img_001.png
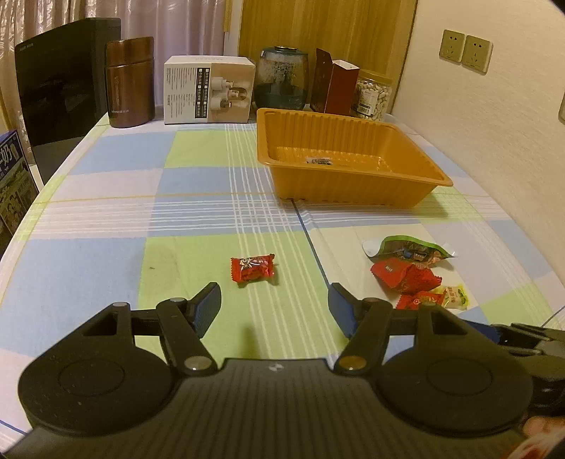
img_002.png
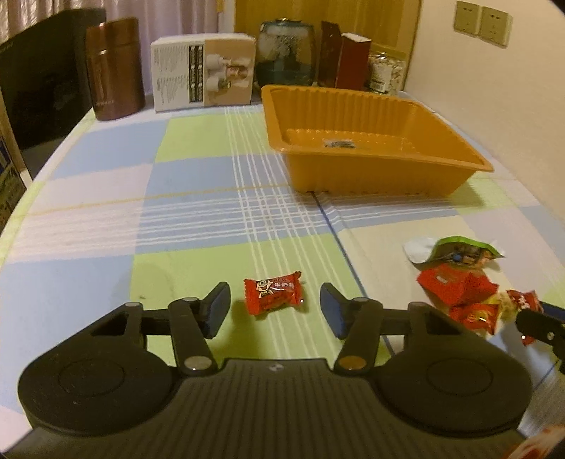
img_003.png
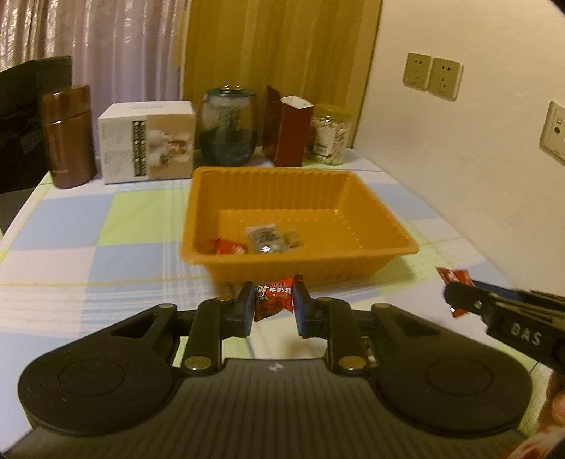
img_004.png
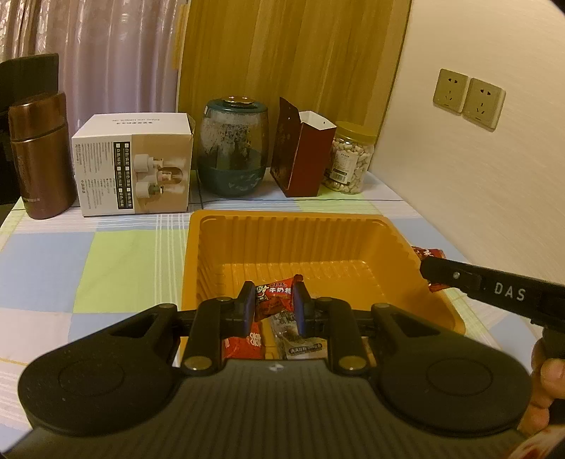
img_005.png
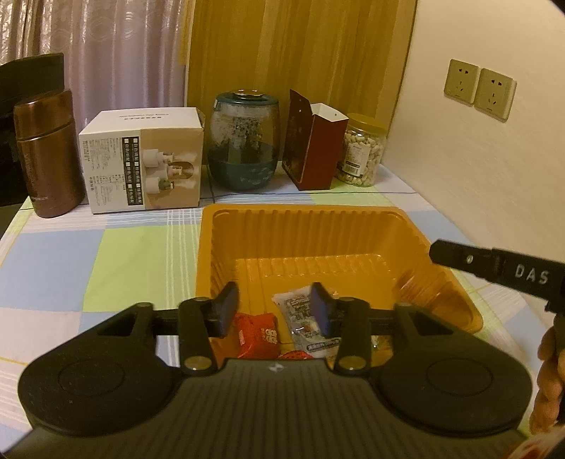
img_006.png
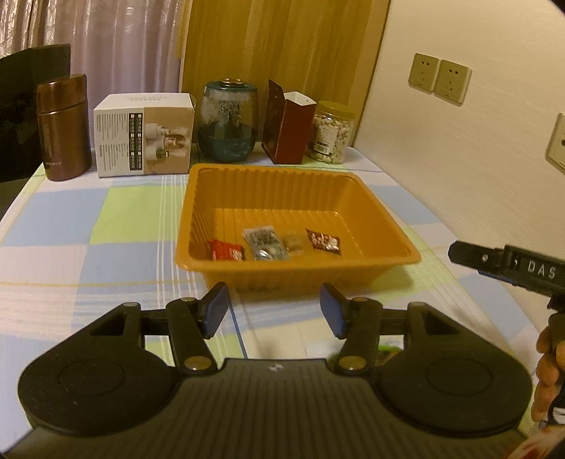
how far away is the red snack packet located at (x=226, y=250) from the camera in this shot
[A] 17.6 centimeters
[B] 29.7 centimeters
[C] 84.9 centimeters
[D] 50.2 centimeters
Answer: B
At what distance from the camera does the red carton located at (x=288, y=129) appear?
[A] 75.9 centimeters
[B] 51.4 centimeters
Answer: B
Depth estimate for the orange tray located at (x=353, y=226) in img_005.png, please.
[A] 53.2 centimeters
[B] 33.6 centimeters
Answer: B
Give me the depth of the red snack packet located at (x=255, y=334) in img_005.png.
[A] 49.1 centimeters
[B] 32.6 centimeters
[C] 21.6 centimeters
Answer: C
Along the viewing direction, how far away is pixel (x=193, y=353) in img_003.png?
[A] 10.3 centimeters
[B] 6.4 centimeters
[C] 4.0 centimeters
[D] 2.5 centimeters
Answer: B
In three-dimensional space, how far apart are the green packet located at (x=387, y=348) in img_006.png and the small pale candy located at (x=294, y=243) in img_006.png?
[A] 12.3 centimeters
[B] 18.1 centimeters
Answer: B
